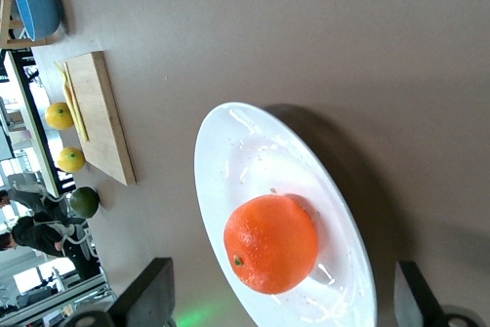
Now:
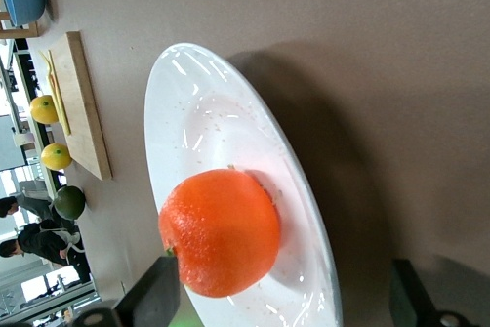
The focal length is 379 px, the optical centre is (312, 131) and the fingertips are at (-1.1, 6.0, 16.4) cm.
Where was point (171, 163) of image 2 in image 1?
[217, 184]
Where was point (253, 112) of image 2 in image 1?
[295, 149]
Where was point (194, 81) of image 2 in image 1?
[242, 125]
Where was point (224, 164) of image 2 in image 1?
[267, 188]
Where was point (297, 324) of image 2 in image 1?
[334, 311]
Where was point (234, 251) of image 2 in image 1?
[288, 259]
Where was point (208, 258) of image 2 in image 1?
[270, 266]
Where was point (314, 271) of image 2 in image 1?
[349, 270]
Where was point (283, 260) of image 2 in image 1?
[319, 263]
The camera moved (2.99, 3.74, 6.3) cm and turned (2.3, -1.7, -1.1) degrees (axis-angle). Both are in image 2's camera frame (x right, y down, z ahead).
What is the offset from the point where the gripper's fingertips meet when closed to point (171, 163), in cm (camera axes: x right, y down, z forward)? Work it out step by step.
Same point in image 1: (217, 184)
Lens distortion: small
Corrected for the turn = (217, 184) rotated by (-2.3, 1.7, 1.1) degrees = (227, 197)
Parallax in x = 227 - 171 = 56 px
Pixels from centre = 227 - 312 = -85 px
Depth = (focal length · move right - pixels from centre · move ahead) / parallax = (379 · 2.99 - (-85) · 6.3) / 56 = (1133.21 - (-535.5)) / 56 = 1668.71 / 56 = 29.8 cm
Right of the camera = (x - centre x) · depth / focal length = (171 - 312) · 29.8 / 379 = -11.1 cm
Down from the camera = (y - centre y) · depth / focal length = (163 - 131) · 29.8 / 379 = 2.5 cm
Offset = (right, down, depth) - fingertips = (-11.1, 2.5, 29.8) - (-1.1, 6.0, 16.4) = (-10.0, -3.5, 13.4) cm
Between the fingers? no
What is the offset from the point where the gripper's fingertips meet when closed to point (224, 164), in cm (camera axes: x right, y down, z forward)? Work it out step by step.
Same point in image 1: (267, 188)
Lens distortion: small
Corrected for the turn = (267, 188) rotated by (-2.3, 1.7, 1.1) degrees = (277, 203)
Parallax in x = 277 - 224 = 53 px
Pixels from centre = 277 - 312 = -35 px
Depth = (focal length · move right - pixels from centre · move ahead) / parallax = (379 · 2.99 - (-35) · 6.3) / 53 = (1133.21 - (-220.5)) / 53 = 1353.71 / 53 = 25.5 cm
Right of the camera = (x - centre x) · depth / focal length = (224 - 312) · 25.5 / 379 = -5.9 cm
Down from the camera = (y - centre y) · depth / focal length = (164 - 131) · 25.5 / 379 = 2.2 cm
Offset = (right, down, depth) - fingertips = (-5.9, 2.2, 25.5) - (-1.1, 6.0, 16.4) = (-4.8, -3.8, 9.1) cm
Between the fingers? no
